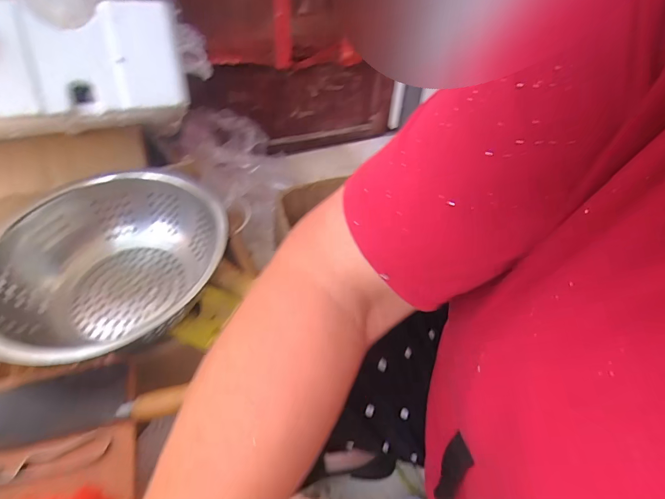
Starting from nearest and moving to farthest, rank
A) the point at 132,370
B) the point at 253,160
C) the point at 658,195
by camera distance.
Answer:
the point at 658,195 < the point at 132,370 < the point at 253,160

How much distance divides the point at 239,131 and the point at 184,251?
64.7 cm

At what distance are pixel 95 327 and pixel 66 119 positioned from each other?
0.341 meters

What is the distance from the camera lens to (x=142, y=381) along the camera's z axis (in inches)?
22.13

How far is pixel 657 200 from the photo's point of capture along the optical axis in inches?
5.55

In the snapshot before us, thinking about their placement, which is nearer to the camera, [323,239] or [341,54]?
[323,239]

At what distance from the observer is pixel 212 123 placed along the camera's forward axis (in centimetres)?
112.6

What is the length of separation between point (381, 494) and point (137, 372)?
46.1 cm

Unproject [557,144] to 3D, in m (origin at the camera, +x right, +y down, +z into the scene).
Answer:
(0.087, -0.041, 0.152)

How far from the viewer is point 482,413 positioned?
208mm

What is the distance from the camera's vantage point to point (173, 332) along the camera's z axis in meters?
0.594

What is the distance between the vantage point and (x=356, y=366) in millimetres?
220

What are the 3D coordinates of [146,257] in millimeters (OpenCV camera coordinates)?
(-349, 14, 674)

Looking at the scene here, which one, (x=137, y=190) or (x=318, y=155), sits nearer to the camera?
(x=137, y=190)

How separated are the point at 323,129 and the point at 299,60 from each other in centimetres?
27.5

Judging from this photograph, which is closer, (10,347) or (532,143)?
(532,143)

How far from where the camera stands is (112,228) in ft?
2.234

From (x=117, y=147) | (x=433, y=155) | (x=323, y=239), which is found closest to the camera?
(x=433, y=155)

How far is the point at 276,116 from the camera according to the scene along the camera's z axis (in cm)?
138.7

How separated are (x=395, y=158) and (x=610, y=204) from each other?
0.090 m

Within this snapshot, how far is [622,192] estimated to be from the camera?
146 millimetres

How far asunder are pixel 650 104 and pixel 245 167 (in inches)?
36.86

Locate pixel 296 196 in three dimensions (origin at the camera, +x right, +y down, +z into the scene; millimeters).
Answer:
(-93, -134, 930)
